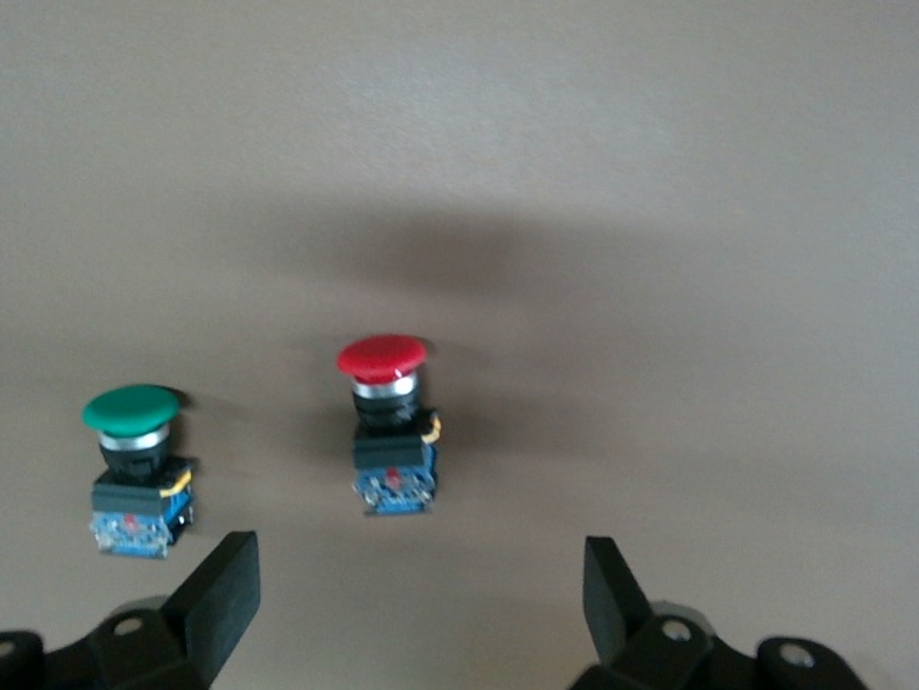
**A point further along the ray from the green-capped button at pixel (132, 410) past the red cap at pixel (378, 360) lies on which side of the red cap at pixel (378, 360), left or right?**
Right.

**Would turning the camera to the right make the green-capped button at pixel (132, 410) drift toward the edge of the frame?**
Yes.

